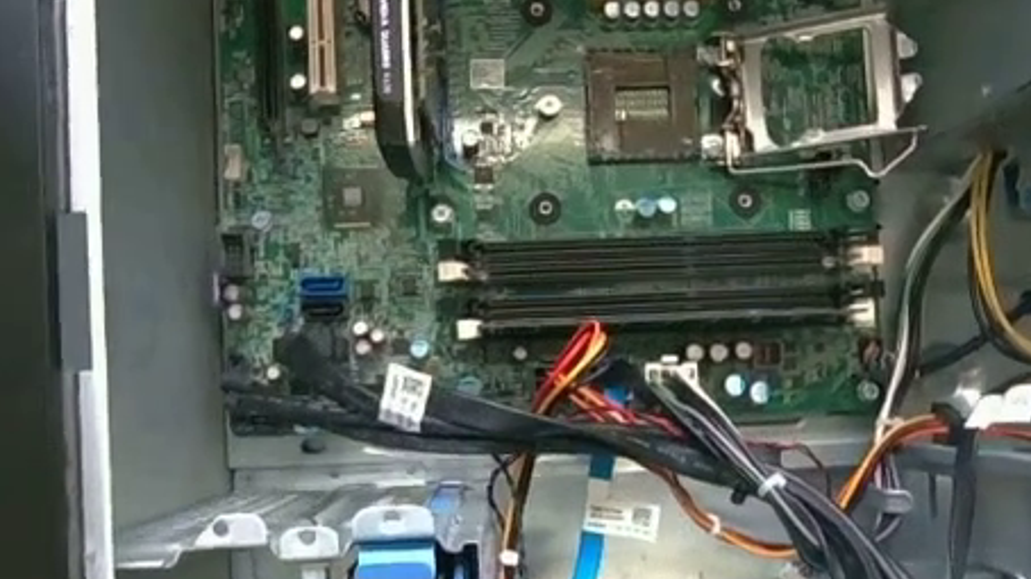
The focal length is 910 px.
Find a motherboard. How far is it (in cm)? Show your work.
Pixel: (552, 64)
Edge pixels: (221, 116), (893, 116)
Size in pixels = 893 − 221 = 672 px
Real size ≈ 24.4 cm
Depth = focal length × real size ÷ size in pixels = 910 × 24.4 ÷ 672 = 33.0 cm
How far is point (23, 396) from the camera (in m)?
0.174
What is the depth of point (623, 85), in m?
0.338
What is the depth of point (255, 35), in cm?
33.3
